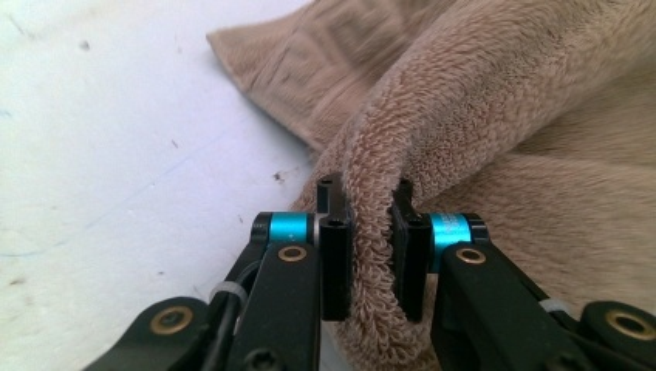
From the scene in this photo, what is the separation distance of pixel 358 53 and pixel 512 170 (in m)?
0.092

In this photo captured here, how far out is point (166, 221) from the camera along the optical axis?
0.150 metres

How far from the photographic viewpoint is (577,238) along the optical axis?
0.399ft

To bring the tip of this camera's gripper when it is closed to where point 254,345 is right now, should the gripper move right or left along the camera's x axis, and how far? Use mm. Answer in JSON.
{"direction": "left", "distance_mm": 20}

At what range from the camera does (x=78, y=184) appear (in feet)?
0.517

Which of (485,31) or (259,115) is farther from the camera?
(259,115)

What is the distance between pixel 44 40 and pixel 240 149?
0.153m

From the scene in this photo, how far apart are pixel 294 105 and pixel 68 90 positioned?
0.426 feet

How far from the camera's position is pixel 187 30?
213 millimetres

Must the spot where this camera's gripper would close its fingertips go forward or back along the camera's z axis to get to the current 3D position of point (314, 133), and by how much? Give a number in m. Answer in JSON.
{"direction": "forward", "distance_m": 0.049}

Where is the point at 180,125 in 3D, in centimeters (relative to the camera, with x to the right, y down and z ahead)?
(-7.8, -3.1, 17.5)

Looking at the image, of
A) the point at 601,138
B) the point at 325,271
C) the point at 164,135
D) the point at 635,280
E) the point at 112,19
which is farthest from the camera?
the point at 112,19

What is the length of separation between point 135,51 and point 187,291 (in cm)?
15.3

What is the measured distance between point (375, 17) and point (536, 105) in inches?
3.77

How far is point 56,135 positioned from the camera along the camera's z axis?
171 mm

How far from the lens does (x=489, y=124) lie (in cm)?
10.5

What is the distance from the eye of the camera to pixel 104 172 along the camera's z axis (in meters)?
0.161

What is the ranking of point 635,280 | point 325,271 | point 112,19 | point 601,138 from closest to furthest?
point 325,271 < point 635,280 < point 601,138 < point 112,19

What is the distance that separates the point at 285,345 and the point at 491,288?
0.127 feet

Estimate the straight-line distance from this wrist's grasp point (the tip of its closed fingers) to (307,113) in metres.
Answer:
0.070

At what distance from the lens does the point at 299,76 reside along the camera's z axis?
6.75 inches

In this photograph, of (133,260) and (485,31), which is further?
(133,260)

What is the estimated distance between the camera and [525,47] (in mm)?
98

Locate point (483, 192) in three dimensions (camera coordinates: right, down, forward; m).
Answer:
(0.062, 0.003, 0.135)

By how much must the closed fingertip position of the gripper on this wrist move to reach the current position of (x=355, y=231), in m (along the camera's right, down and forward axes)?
(-0.002, 0.005, -0.025)

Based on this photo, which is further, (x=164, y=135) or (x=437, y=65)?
(x=164, y=135)

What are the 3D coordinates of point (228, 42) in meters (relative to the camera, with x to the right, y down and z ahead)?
(-0.059, -0.085, 0.198)
